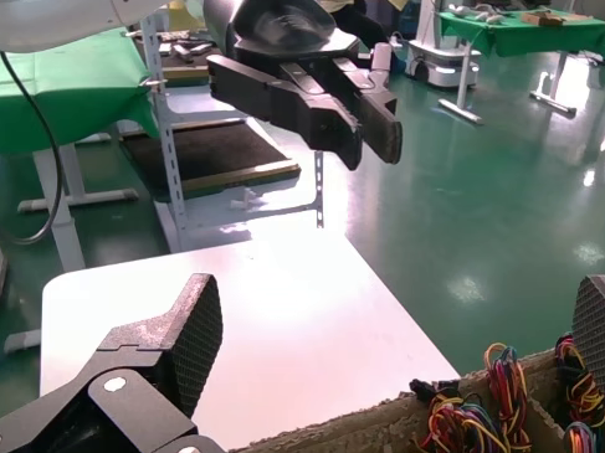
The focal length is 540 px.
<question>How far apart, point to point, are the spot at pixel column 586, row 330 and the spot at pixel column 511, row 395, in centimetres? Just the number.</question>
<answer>31.4</answer>
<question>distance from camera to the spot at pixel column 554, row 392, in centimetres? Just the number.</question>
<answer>46.1</answer>
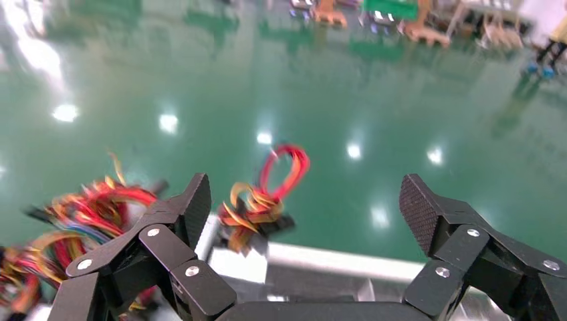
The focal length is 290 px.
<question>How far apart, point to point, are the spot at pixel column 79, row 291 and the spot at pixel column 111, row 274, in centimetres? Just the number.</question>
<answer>1.1</answer>
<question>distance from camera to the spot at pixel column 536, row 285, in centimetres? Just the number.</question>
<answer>8.2</answer>
